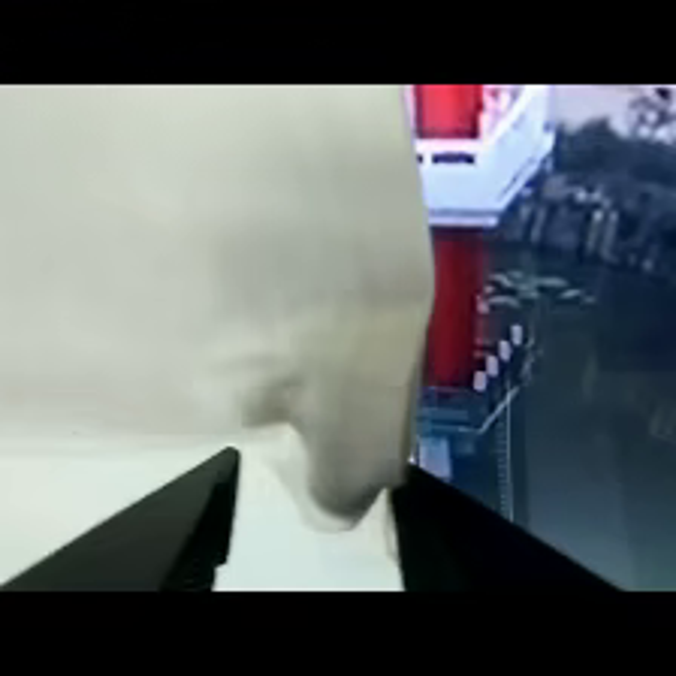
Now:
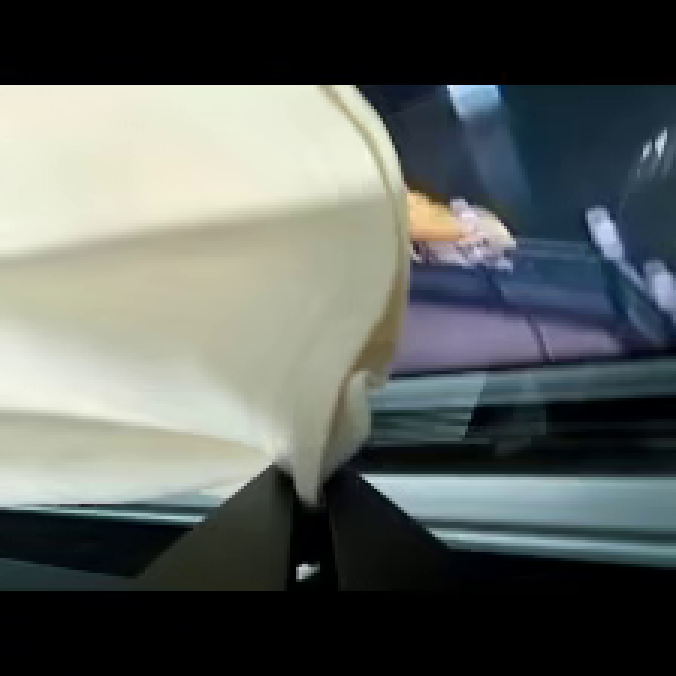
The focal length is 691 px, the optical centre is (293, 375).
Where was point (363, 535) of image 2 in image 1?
on the gripper
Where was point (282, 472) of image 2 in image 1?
on the gripper
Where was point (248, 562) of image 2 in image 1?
on the gripper
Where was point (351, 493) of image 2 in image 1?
on the gripper
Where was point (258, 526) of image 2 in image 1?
on the gripper
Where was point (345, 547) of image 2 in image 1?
on the gripper
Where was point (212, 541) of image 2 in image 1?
on the gripper
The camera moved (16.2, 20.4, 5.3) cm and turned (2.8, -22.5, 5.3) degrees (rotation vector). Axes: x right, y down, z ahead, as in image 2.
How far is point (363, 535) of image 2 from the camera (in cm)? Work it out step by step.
In image 1: it moves with the camera, so can't triangulate
Depth ≈ 11.7 cm
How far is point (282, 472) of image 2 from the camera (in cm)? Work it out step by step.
In image 1: it moves with the camera, so can't triangulate
Depth ≈ 14.9 cm
